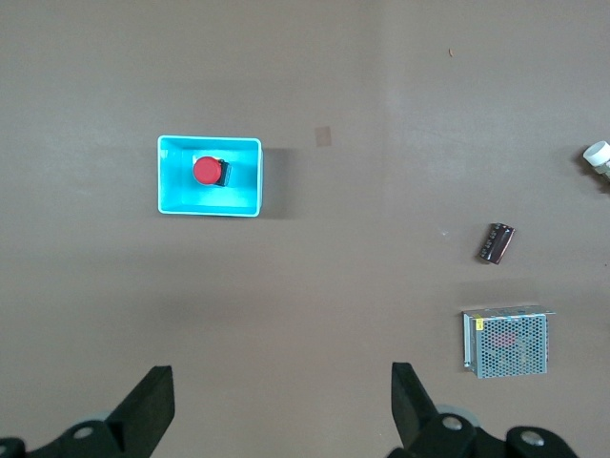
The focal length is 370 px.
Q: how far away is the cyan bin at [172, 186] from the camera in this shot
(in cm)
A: 55 cm
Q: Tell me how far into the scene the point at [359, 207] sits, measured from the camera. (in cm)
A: 58 cm
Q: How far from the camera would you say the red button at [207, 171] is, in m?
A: 0.50 m
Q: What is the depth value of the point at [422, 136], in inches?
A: 22 in
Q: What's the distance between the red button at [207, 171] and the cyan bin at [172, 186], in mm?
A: 83 mm
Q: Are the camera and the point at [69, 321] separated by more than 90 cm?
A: No
